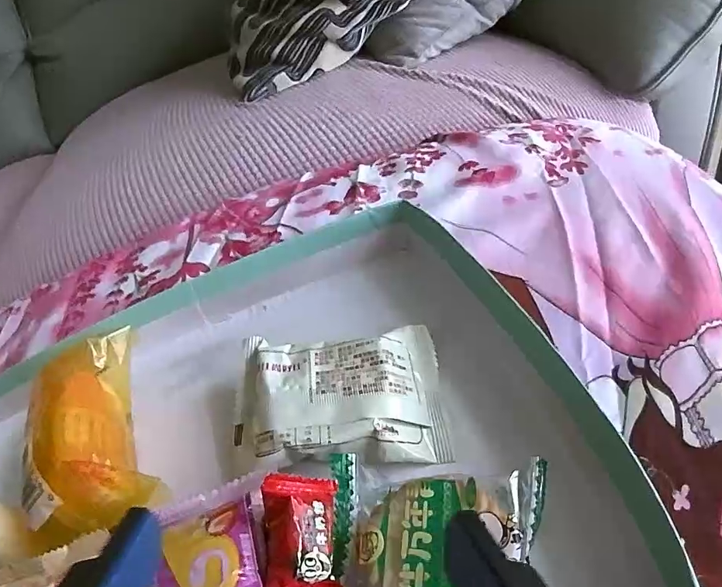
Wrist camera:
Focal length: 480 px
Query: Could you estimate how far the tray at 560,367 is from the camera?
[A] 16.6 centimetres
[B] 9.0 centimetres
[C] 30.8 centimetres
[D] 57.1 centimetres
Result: [A] 16.6 centimetres
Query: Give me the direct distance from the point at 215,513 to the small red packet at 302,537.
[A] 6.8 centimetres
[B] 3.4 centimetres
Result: [B] 3.4 centimetres
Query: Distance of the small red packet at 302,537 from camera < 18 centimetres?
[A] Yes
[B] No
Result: [A] Yes
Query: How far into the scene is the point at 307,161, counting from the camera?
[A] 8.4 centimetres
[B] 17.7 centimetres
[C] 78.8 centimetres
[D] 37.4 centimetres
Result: [D] 37.4 centimetres
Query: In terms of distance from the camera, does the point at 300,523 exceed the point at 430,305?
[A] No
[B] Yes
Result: [A] No
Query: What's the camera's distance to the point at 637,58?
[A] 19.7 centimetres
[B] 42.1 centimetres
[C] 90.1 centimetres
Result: [B] 42.1 centimetres
